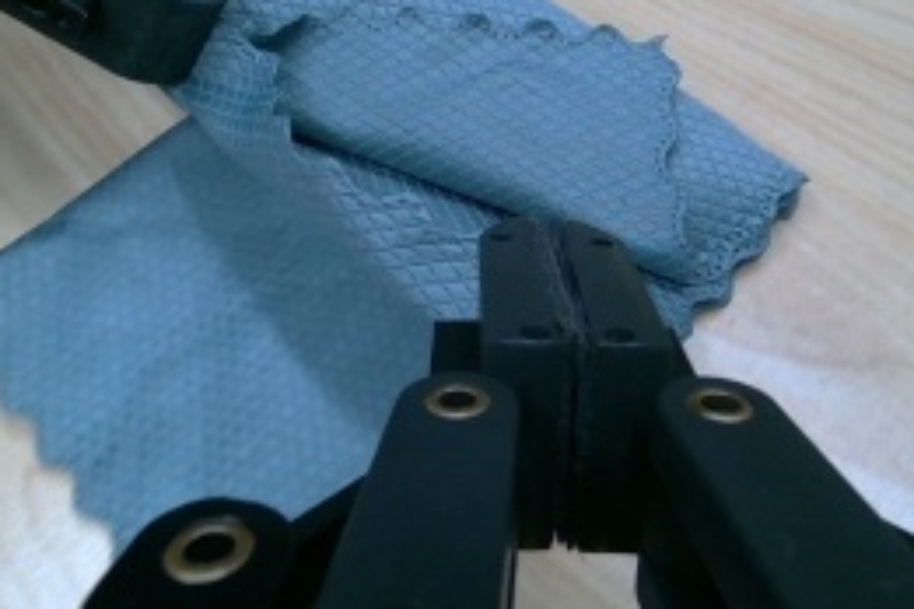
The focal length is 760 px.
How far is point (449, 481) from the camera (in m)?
0.06
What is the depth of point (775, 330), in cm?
14.8
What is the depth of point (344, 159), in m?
0.15
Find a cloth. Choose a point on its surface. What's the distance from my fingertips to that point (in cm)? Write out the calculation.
Where the fingertips would meet: pixel (542, 303), depth ≈ 11.2 cm
Cloth: pixel (197, 323), depth ≈ 15.9 cm
Ahead = object depth - fingertip depth = 15.9 - 11.2 = 4.7 cm
Right of the fingertips ≈ -6.8 cm
Down from the fingertips ≈ 0.7 cm
Straight-line distance = √(ahead² + right² + down²) = √(4.7² + (-6.8)² + 0.7²) = 8.3 cm
